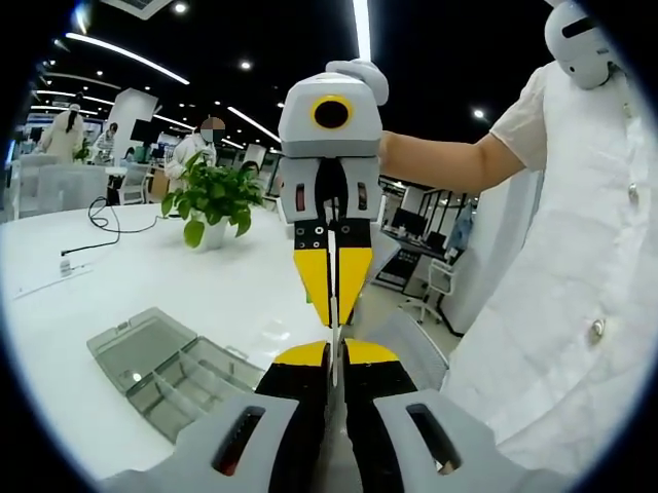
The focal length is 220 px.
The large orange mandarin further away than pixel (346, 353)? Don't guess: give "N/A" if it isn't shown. N/A
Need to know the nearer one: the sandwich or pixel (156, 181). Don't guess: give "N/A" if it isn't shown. N/A
Is there a potted plant in view? Yes
